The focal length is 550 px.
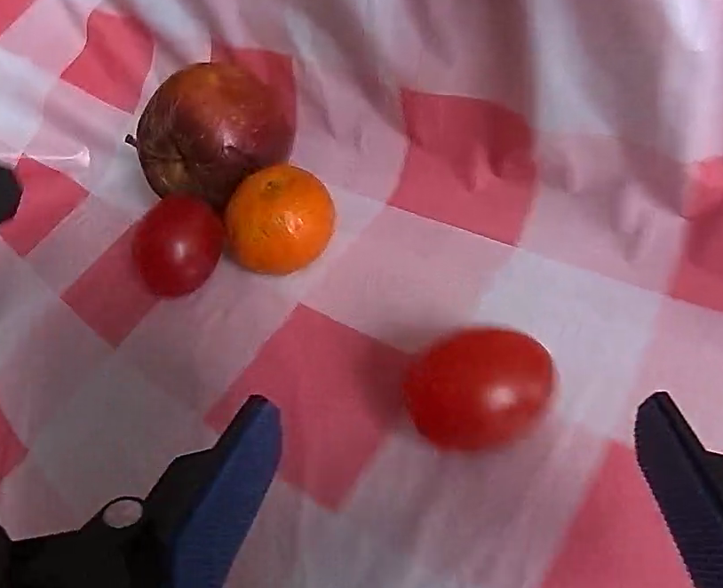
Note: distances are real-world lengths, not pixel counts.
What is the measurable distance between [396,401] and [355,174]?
0.11 m

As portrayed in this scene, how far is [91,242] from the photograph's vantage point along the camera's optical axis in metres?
0.25

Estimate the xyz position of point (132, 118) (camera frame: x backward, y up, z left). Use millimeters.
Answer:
(-282, 96, 134)

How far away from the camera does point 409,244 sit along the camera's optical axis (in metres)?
0.20

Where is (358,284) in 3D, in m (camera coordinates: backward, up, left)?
(-0.196, 0.003, 0.001)

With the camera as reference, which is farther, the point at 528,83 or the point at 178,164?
the point at 178,164

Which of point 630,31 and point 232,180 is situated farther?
point 232,180

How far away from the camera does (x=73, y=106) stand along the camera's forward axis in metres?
0.27

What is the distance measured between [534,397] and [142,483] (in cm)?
12.5

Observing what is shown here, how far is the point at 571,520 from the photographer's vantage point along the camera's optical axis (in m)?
0.13

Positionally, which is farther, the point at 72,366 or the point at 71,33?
the point at 71,33

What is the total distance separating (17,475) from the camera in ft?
0.57

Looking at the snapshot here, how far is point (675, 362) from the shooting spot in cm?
14.7

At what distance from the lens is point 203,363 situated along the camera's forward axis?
0.19 metres

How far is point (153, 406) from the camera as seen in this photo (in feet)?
0.59

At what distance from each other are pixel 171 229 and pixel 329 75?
8.8 centimetres

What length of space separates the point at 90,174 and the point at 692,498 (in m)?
0.32

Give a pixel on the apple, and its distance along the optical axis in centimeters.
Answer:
(214, 131), 19.9 centimeters
